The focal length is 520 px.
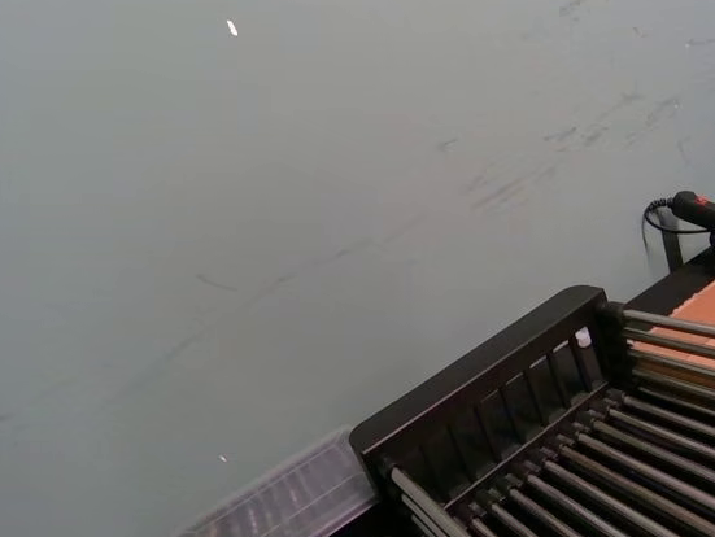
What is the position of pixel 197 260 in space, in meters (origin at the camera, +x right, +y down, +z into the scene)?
(-0.130, -0.007, 0.423)

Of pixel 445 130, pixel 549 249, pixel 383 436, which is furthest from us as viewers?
pixel 549 249

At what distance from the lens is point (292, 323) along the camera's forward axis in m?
0.47

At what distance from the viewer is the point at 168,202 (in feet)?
1.31

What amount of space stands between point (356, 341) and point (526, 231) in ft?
0.68

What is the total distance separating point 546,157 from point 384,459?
0.33 metres

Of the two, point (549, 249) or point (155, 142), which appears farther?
point (549, 249)

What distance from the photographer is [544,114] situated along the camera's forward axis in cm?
49.4

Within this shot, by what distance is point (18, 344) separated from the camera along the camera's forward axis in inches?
16.02

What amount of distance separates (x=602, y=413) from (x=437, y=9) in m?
0.35

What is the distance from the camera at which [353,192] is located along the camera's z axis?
17.54 inches

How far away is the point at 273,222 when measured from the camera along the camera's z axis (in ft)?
1.42

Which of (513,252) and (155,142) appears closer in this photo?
(155,142)

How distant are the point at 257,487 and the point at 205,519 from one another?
0.169 feet

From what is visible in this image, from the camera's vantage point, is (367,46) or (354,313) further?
(354,313)

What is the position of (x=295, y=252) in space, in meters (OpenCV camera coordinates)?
(-0.054, -0.014, 0.447)

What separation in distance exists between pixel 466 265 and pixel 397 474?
225mm

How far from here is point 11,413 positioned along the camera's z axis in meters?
0.42

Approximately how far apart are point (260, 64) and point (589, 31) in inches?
12.66

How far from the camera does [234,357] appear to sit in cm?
46.2

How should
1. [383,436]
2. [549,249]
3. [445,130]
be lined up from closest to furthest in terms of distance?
1. [383,436]
2. [445,130]
3. [549,249]

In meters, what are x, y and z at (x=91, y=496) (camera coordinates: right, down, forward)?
(-0.237, 0.203, 0.463)

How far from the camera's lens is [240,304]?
447mm
